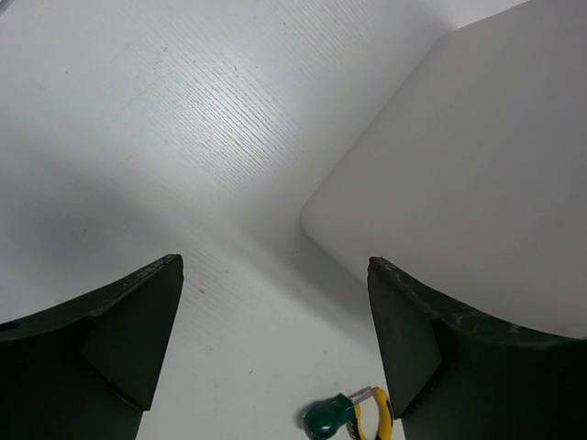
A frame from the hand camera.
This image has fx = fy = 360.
**Question:** How far is the point at 162,93 from where the picture was taken? A rough figure will do.
**Answer:** 302 mm

**Question:** Which is the closer of the two, the point at 524,192 or the point at 150,169?
**Answer:** The point at 524,192

**Question:** Say the depth of the point at 290,177. A rough figure will do.
**Answer:** 353 mm

**Question:** What's the spatial distance between the point at 363,318 and the point at 72,399? A rough figure will do.
**Answer:** 371 mm

**Question:** Quick one: depth of the point at 72,399? A rough figure will do.
**Answer:** 75 mm

